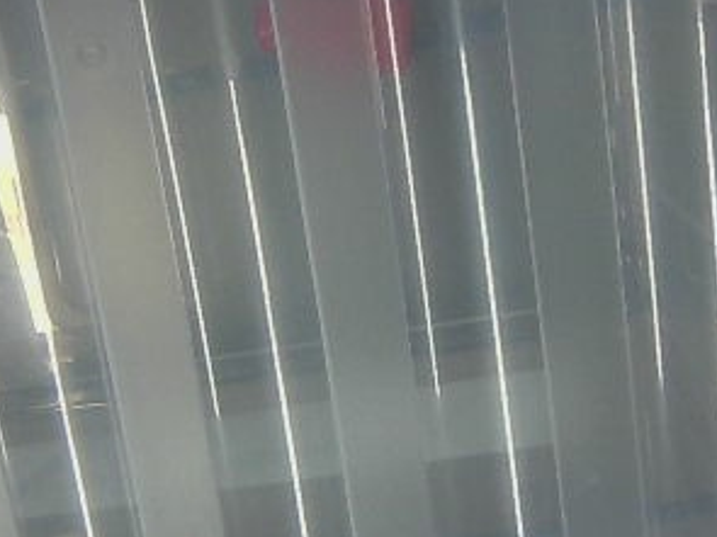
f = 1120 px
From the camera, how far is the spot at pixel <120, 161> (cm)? Estimated at 31.2 cm.
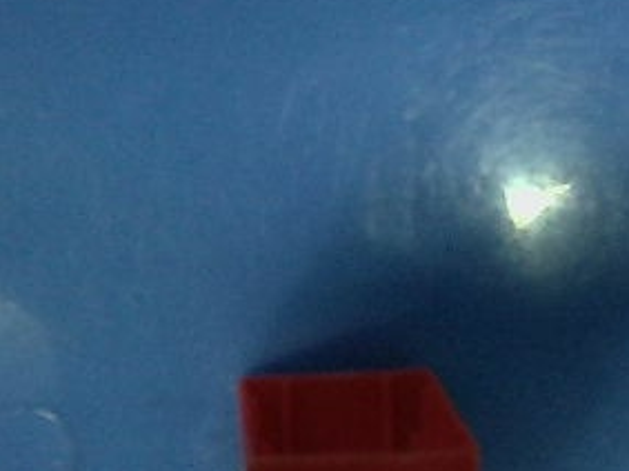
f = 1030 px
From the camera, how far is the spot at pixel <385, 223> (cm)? Estimated at 16.7 cm.
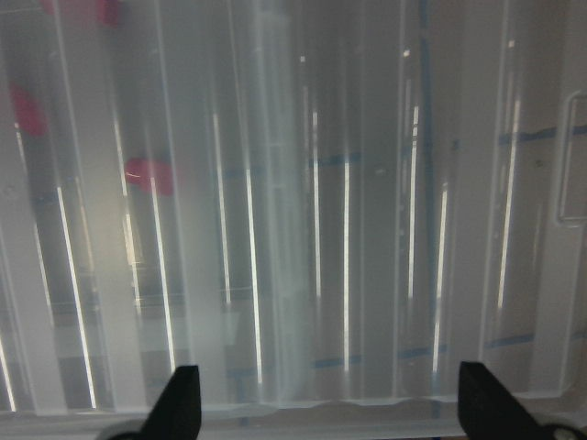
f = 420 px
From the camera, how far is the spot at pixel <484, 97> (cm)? Estimated at 26.4 cm.
